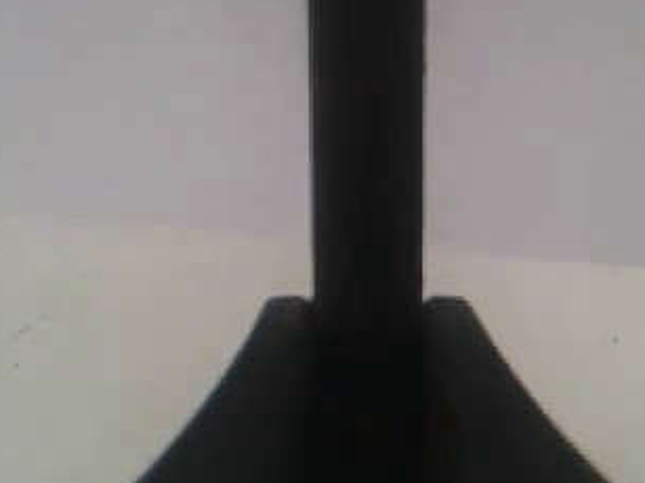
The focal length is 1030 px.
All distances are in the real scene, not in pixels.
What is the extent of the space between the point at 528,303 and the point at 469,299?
0.011 m

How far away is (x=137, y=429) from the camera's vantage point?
0.195 metres

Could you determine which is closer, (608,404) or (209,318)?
(209,318)

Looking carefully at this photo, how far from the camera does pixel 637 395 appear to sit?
206 mm

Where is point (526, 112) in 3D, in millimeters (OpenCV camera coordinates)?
(34, -21, 170)

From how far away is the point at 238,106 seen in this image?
16.3 cm

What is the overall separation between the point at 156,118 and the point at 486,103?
2.10 inches

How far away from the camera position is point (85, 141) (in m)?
0.163

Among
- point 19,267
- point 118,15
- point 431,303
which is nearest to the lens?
point 431,303

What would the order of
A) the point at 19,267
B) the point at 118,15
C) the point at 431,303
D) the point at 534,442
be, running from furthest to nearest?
1. the point at 19,267
2. the point at 118,15
3. the point at 431,303
4. the point at 534,442

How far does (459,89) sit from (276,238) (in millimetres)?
40

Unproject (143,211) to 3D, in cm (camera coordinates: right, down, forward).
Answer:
(-2.9, -0.5, 17.1)

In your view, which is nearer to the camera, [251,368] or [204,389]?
[251,368]

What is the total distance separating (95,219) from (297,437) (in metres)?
0.086

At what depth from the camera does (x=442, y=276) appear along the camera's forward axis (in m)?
0.185

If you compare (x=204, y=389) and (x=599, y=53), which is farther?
(x=204, y=389)

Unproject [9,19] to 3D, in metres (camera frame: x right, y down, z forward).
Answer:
(-0.046, -0.033, 0.151)

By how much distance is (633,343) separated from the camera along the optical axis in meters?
0.199

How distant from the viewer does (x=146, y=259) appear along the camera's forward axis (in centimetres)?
17.6

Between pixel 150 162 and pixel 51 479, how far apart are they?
0.067 metres

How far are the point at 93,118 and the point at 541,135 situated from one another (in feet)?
0.240

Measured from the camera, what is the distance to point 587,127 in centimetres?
17.2

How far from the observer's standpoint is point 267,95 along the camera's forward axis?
16.3cm
